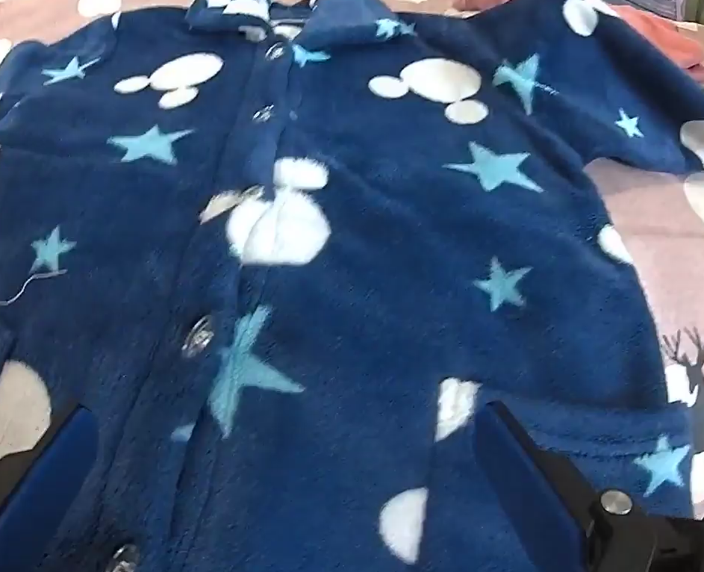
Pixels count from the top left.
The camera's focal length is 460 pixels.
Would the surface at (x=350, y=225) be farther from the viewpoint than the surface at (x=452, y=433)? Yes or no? yes
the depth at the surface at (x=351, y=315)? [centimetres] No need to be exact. 17
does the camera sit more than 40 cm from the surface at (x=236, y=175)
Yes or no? no
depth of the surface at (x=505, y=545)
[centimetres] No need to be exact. 12
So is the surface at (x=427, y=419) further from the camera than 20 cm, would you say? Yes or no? no
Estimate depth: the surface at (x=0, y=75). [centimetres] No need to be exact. 28
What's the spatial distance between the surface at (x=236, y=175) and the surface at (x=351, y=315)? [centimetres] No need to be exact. 10
